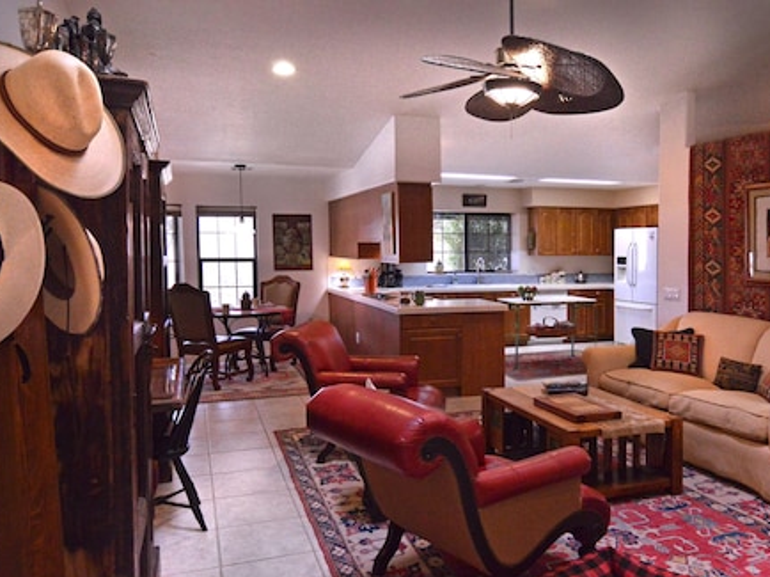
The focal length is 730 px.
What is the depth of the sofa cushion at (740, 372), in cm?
483.2
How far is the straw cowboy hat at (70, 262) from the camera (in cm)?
158.7
